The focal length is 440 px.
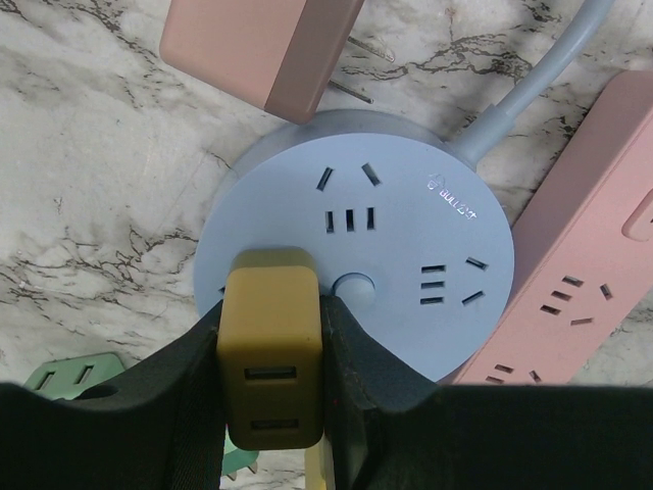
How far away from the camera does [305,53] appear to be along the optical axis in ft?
0.38

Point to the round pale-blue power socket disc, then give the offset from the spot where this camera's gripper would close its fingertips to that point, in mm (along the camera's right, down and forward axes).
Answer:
(394, 235), offset (37, -23, -9)

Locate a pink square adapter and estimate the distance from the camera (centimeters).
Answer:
(256,47), 11.3 centimeters

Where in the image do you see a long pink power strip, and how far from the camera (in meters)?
(618, 265), 0.150 meters

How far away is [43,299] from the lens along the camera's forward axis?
0.18 m

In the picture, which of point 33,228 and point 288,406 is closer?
point 288,406

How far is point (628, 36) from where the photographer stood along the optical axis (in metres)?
0.14

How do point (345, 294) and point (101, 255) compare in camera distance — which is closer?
point (345, 294)

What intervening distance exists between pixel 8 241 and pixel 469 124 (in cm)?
17.6

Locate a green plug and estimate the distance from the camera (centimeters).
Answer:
(72, 376), 17.9 centimeters

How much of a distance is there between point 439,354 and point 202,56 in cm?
12.6

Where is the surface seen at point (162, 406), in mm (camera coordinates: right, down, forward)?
(-23, 23, 61)

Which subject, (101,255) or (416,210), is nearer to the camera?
(416,210)

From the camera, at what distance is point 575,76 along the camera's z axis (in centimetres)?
14.8

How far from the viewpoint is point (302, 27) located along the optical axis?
11.1cm

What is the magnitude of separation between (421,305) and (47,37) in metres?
0.15

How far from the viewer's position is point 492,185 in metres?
0.17

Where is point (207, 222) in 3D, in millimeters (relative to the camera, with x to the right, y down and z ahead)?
(-36, -7, 132)

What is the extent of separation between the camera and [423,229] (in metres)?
0.14

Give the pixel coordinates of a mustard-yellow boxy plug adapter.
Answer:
[269, 306]

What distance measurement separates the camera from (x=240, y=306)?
4.46 inches

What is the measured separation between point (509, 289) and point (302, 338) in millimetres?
81
